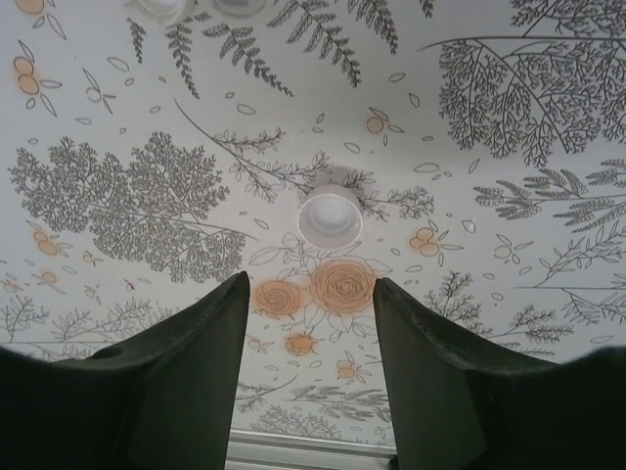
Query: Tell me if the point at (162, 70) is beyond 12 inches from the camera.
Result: no
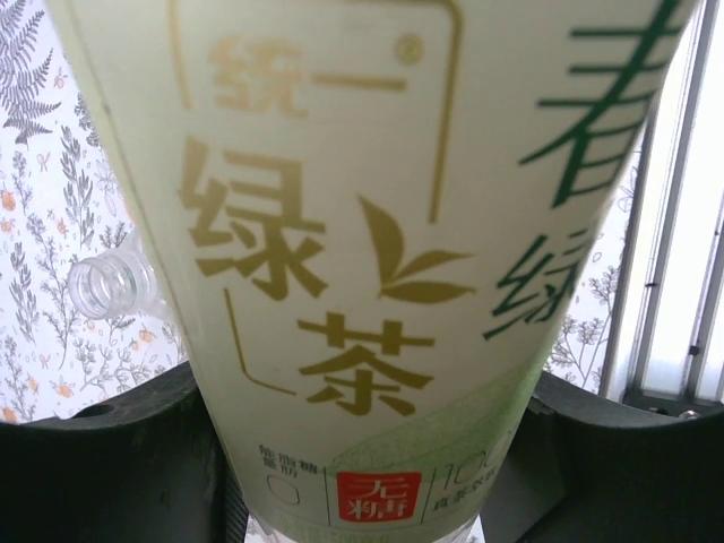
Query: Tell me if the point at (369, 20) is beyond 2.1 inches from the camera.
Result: no
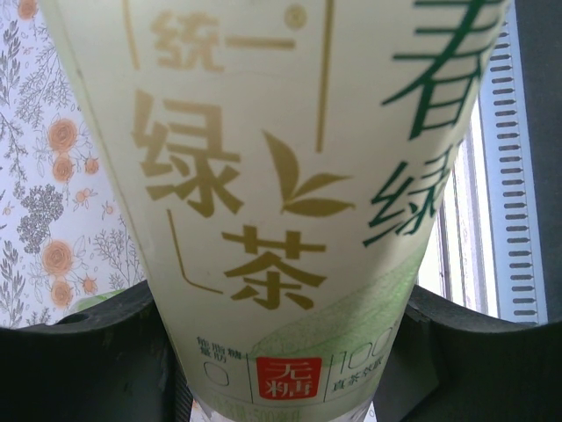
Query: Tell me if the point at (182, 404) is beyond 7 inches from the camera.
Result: no
